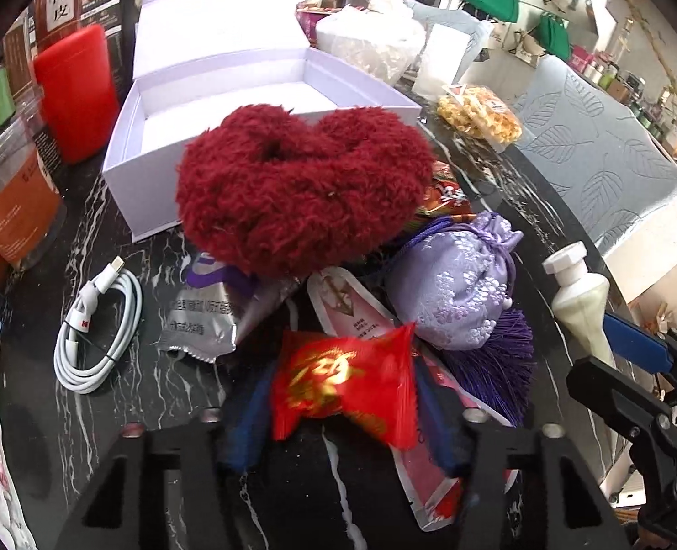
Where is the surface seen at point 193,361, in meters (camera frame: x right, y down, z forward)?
(-0.071, 0.042, 0.119)

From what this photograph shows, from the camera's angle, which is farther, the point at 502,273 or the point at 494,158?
the point at 494,158

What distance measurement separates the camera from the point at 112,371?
0.106 m

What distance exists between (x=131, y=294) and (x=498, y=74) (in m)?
2.539

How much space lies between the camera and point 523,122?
48.0 centimetres

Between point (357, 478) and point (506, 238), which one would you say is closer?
point (357, 478)

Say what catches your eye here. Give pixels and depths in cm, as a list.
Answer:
- red fluffy scrunchie (296,193): 8.0 cm
- lilac pouch (461,285): 12.0 cm
- white box (182,124): 22.8 cm
- red candy packet (346,385): 8.9 cm

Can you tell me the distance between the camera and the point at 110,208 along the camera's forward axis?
164 millimetres

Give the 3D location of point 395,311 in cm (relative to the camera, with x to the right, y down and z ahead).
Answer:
(3.1, 2.0, 15.0)

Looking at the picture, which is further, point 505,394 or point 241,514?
point 505,394

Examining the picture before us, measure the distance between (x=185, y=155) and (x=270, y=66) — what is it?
300mm

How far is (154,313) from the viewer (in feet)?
0.422

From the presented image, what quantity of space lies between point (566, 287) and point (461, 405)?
0.215 ft

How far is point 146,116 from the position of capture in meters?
0.236

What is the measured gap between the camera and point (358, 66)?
11.05 inches

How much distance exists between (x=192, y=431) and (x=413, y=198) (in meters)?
0.104

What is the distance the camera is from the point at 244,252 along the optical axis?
78 mm

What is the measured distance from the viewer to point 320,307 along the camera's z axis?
0.142 m
